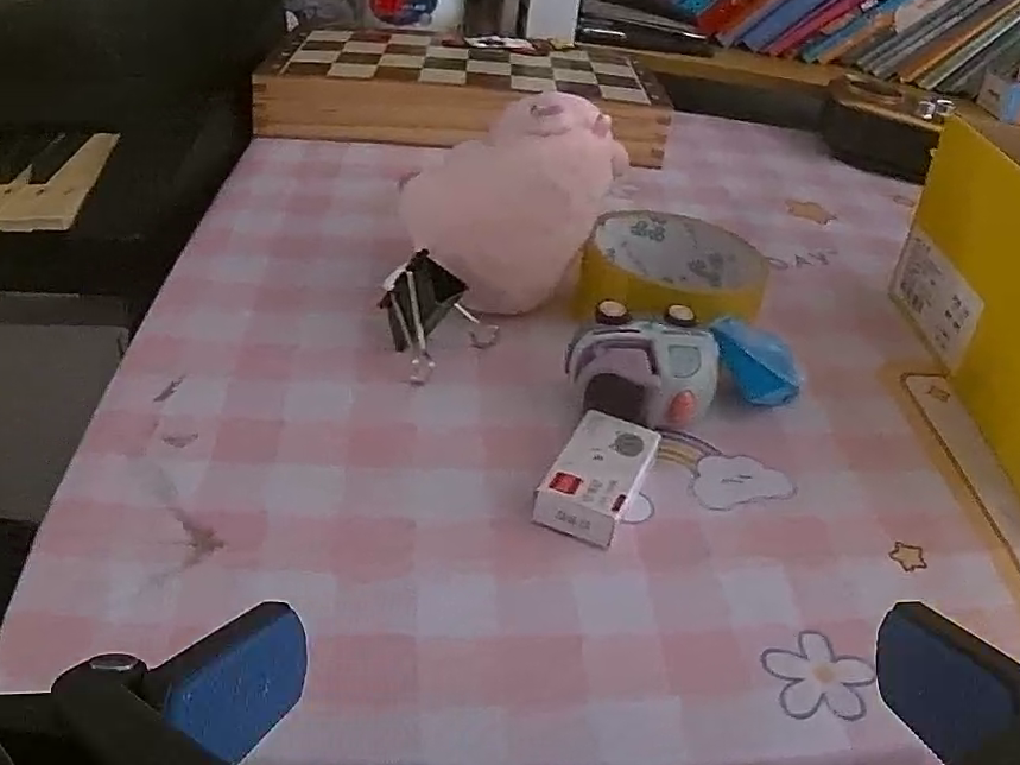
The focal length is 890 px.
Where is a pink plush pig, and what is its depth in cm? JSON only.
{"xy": [500, 202], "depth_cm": 37.6}
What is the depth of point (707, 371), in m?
0.35
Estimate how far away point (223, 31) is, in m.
0.58
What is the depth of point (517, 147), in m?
0.38
